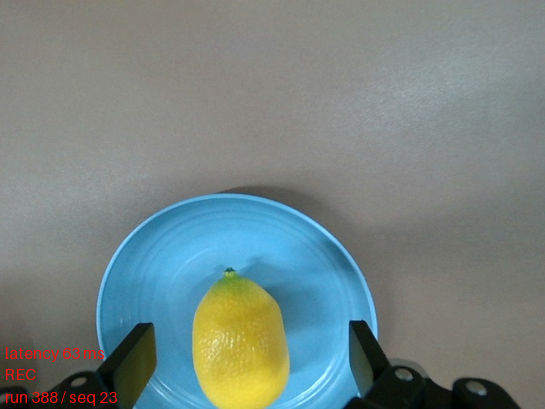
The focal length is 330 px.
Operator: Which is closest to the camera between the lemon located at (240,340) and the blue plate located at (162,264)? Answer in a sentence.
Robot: In the depth comparison of the lemon located at (240,340) and the blue plate located at (162,264), the closer one is the lemon.
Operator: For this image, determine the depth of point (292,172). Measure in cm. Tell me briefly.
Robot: Looking through the camera, point (292,172) is about 23.5 cm away.
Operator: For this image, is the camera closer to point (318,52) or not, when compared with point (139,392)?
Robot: nope
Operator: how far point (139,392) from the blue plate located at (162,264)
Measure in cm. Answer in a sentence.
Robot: The estimated distance from the blue plate located at (162,264) to point (139,392) is 11.8 cm.
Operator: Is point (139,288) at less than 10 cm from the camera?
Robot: nope
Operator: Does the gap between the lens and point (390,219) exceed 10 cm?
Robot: yep
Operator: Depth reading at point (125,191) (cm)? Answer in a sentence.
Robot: Seen from the camera, point (125,191) lies at a depth of 24.8 cm.
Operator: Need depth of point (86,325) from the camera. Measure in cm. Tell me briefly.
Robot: The camera sees point (86,325) at a depth of 26.7 cm.
